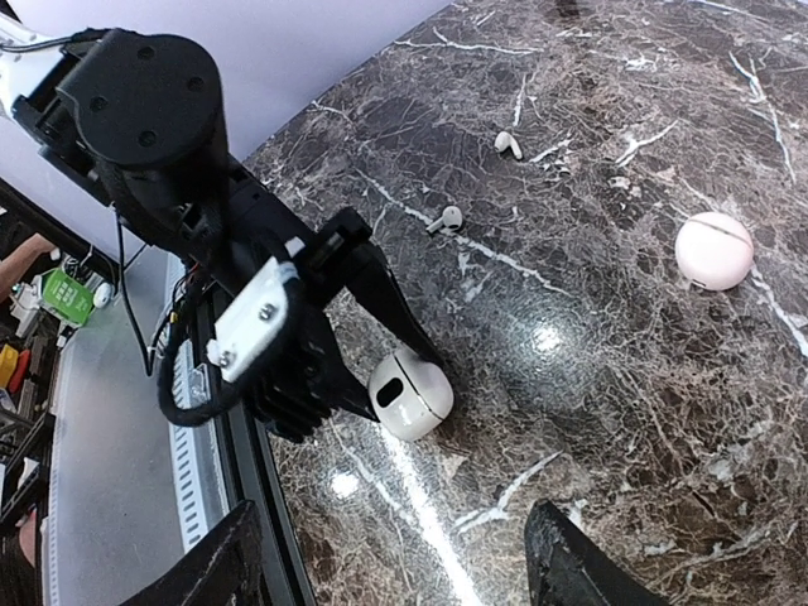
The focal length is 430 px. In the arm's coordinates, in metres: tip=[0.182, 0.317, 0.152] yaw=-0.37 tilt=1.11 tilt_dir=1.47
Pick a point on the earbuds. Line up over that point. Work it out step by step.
Earbuds: at (442, 221)
Going straight down, the gripper lands at: (523, 537)
Gap right in the picture ≈ -0.030 m
Gap up in the picture ≈ 0.233 m
Picture right, in the arm's axes = (cos(yaw), sin(yaw)) = (cos(-0.37), sin(-0.37)) = (0.932, -0.362)
Picture up, in the arm's axes = (-sin(yaw), cos(yaw)) = (0.362, 0.932)
Move = gap right × picture right + gap up × picture up = -0.030 × (0.932, -0.362) + 0.233 × (0.362, 0.932) = (0.056, 0.228) m
Goal = tip + move = (0.182, 0.317) + (0.056, 0.228) = (0.238, 0.545) m
Length of the move = √(0.056² + 0.228²) = 0.235 m
Already lined up (within 0.02 m)? 0.235 ≥ 0.02, so no
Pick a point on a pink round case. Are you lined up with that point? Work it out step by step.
Pink round case: at (716, 248)
Going straight down, the gripper lands at: (523, 537)
Gap right in the picture ≈ 0.142 m
Gap up in the picture ≈ 0.126 m
Picture right, in the arm's axes = (cos(yaw), sin(yaw)) = (cos(-0.37), sin(-0.37)) = (0.932, -0.362)
Picture up, in the arm's axes = (-sin(yaw), cos(yaw)) = (0.362, 0.932)
Move = gap right × picture right + gap up × picture up = 0.142 × (0.932, -0.362) + 0.126 × (0.362, 0.932) = (0.178, 0.066) m
Goal = tip + move = (0.182, 0.317) + (0.178, 0.066) = (0.360, 0.383) m
Length of the move = √(0.178² + 0.066²) = 0.190 m
Lined up (within 0.02 m)? 0.190 ≥ 0.02, so no
